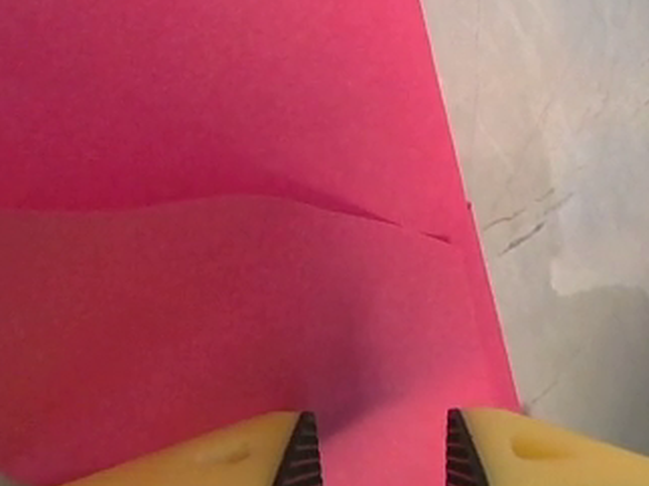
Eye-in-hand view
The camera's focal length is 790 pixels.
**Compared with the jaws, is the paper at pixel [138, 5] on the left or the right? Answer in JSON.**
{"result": "left"}

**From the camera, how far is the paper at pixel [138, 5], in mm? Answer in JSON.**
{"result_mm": 75}

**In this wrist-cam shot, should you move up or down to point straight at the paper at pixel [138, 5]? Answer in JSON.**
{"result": "up"}

